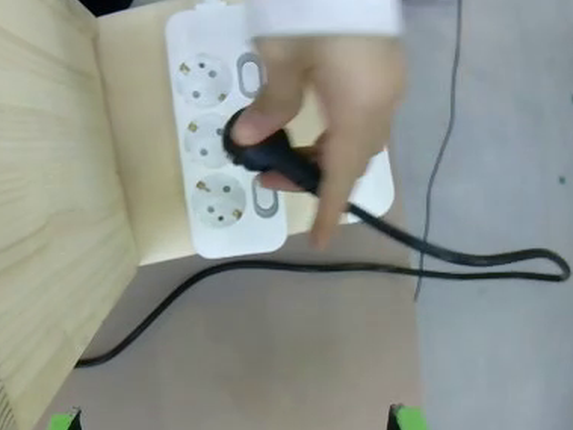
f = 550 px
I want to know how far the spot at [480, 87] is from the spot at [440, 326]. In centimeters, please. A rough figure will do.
Approximately 69 cm.
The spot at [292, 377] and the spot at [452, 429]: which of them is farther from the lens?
The spot at [452, 429].
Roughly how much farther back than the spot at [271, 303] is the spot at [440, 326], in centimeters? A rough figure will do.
Approximately 105 cm.
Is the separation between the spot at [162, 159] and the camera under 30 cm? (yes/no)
No.
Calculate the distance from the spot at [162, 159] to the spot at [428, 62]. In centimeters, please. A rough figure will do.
Approximately 120 cm.
